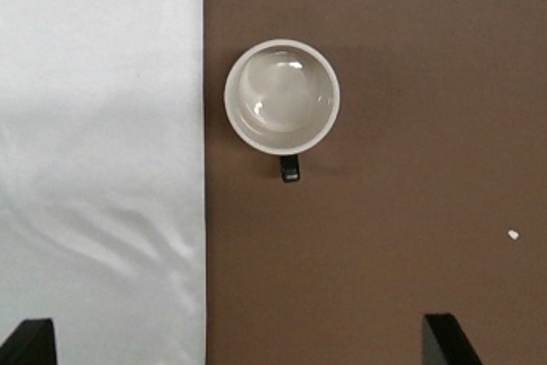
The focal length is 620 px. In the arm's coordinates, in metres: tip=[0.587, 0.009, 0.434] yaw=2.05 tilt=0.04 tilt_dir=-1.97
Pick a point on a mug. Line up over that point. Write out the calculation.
Mug: at (282, 98)
Going straight down, the gripper lands at: (278, 123)
Gap right in the picture ~ 0.004 m
Gap up in the picture ~ 0.024 m
Picture right, in the arm's axes = (cos(yaw), sin(yaw)) = (cos(2.05), sin(2.05)) = (-0.461, 0.887)
Picture up, in the arm's axes = (-sin(yaw), cos(yaw)) = (-0.887, -0.461)
Move = gap right * picture right + gap up * picture up = 0.004 * (-0.461, 0.887) + 0.024 * (-0.887, -0.461) = (-0.023, -0.008) m
New position = tip + move = (0.587, 0.009) + (-0.023, -0.008) = (0.564, 0.001) m
Length of the move = sqrt((-0.023)**2 + (-0.008)**2) = 0.024 m
Lined up before the move (within 0.02 m)? 0.024 >= 0.02, so no
